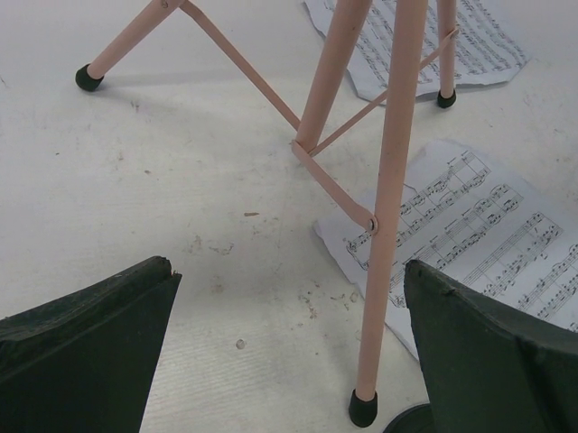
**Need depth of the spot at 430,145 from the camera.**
41.6 cm

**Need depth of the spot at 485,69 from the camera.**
48.7 cm

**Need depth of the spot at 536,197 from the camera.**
39.3 cm

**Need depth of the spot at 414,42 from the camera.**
17.1 cm

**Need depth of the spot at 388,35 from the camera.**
49.1 cm

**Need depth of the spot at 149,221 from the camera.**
32.4 cm

